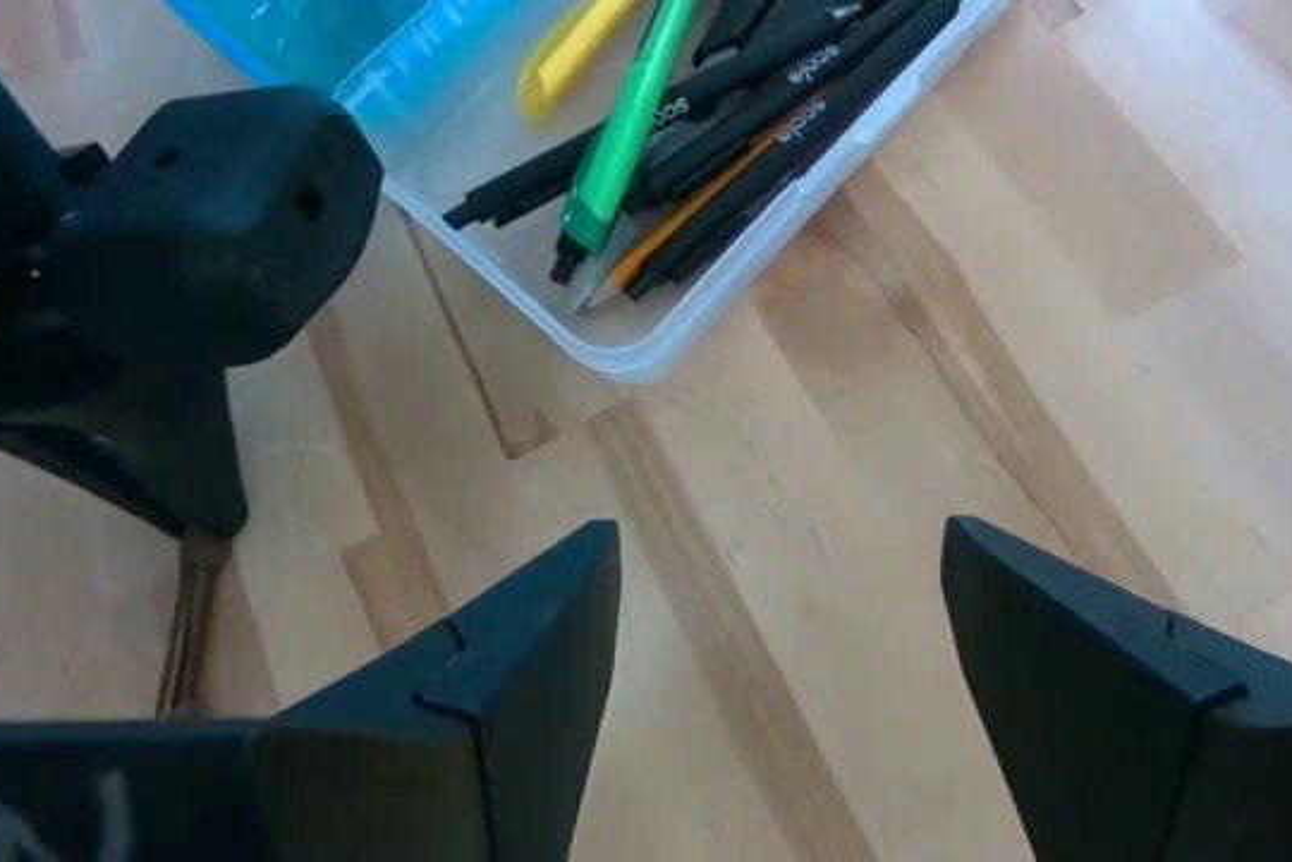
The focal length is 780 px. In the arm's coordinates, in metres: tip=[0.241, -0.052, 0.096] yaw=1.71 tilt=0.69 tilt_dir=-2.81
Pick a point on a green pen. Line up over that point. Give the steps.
Green pen: pixel (623, 144)
Spot straight below the gripper: (827, 619)
Offset right in the image ≈ -0.050 m
Offset up in the image ≈ 0.125 m
Image right, in the arm's axes = (cos(yaw), sin(yaw)) = (cos(1.71), sin(1.71)) = (-0.139, 0.990)
Image up, in the arm's axes = (-sin(yaw), cos(yaw)) = (-0.990, -0.139)
Move = offset right × image right + offset up × image up = -0.050 × (-0.139, 0.990) + 0.125 × (-0.990, -0.139) = (-0.117, -0.067) m
New position = tip + move = (0.241, -0.052) + (-0.117, -0.067) = (0.124, -0.119) m
Distance to move = √((-0.117)² + (-0.067)²) = 0.135 m
Lined up already (within 0.02 m)? 0.135 ≥ 0.02, so no
